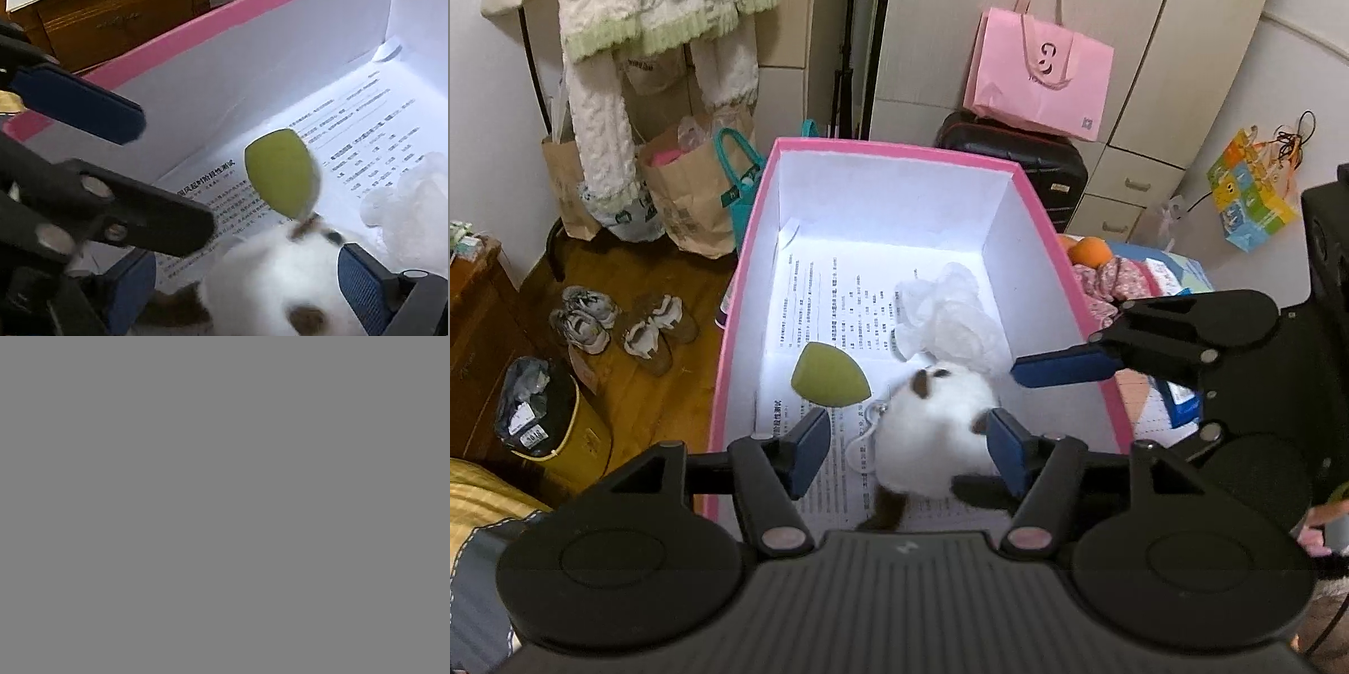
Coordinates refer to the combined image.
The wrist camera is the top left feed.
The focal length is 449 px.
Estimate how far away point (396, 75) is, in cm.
33.9
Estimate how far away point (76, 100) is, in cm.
16.0
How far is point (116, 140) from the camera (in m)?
0.179
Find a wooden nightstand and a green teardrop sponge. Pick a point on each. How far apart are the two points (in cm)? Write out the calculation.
Wooden nightstand: at (126, 3), depth ~ 90.9 cm
Green teardrop sponge: at (282, 180), depth ~ 25.8 cm
Difference across the image ~ 44.0 cm
Depth difference = 90.9 - 25.8 = 65.1 cm
Straight-line distance = sqrt(difference across the image**2 + depth difference**2) = sqrt(44.0**2 + 65.1**2) = 78.6 cm
